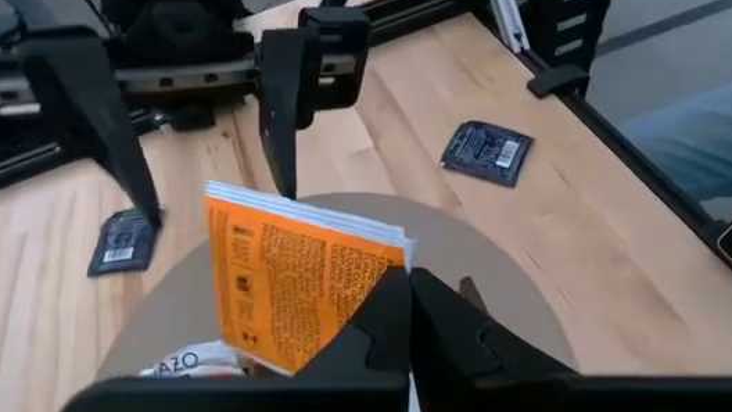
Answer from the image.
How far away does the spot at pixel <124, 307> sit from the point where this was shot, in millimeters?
408 millimeters
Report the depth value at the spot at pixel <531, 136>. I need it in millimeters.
433 millimeters
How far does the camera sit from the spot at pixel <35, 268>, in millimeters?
456 millimeters
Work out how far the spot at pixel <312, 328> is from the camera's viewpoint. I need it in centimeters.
12.3 centimeters
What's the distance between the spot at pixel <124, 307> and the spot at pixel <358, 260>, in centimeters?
37.9 centimeters
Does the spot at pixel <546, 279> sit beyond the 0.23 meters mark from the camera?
yes
